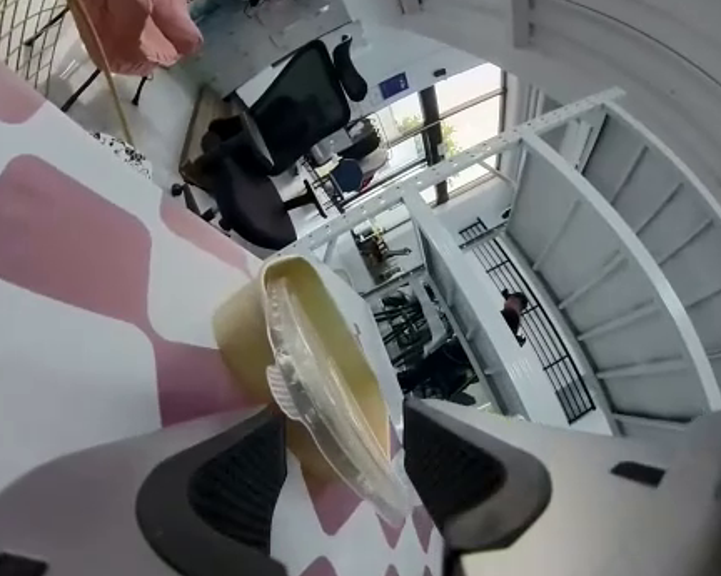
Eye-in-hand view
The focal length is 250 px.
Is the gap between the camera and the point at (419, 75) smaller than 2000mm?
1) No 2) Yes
1
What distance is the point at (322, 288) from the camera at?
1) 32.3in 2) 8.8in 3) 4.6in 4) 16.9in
2
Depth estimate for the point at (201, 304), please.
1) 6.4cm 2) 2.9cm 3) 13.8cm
3
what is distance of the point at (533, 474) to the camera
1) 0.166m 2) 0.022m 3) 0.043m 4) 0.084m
3
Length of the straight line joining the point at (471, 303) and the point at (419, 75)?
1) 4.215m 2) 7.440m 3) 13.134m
1
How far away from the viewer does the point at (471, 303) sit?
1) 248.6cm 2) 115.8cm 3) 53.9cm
3
